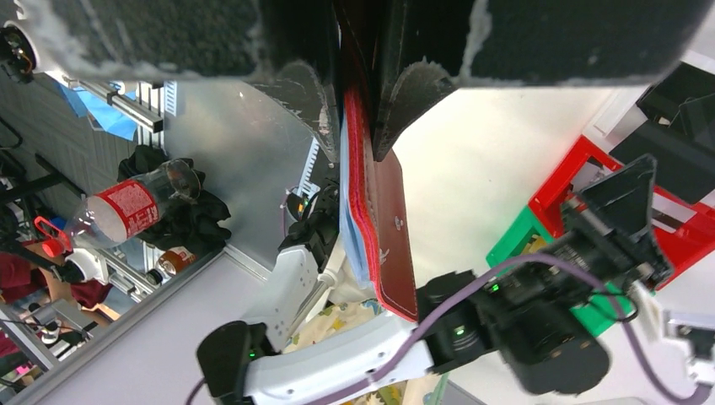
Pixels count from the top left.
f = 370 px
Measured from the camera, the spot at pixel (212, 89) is 73.3 centimetres away.
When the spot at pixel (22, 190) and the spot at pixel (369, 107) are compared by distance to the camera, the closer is the spot at pixel (369, 107).
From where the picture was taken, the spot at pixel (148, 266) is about 123.5 centimetres away.
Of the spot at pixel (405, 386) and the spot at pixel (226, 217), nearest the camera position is the spot at pixel (405, 386).
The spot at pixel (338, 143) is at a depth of 11.5 centimetres.
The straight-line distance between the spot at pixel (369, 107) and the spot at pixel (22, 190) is 436.1 centimetres.
